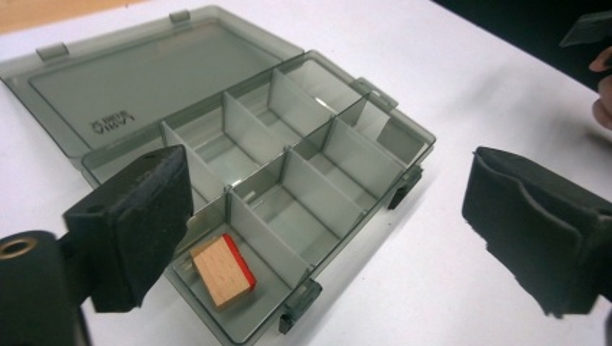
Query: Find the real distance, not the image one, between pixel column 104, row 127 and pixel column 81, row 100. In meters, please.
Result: 0.045 meters.
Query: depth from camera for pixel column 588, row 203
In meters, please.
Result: 0.062 meters.
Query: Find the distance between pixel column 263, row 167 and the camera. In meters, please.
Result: 0.190 meters.
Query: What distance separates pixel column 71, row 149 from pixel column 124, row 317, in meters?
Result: 0.104 meters.
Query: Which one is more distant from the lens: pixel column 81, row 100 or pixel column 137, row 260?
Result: Pixel column 81, row 100.
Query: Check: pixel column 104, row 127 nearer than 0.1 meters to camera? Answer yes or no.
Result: No.
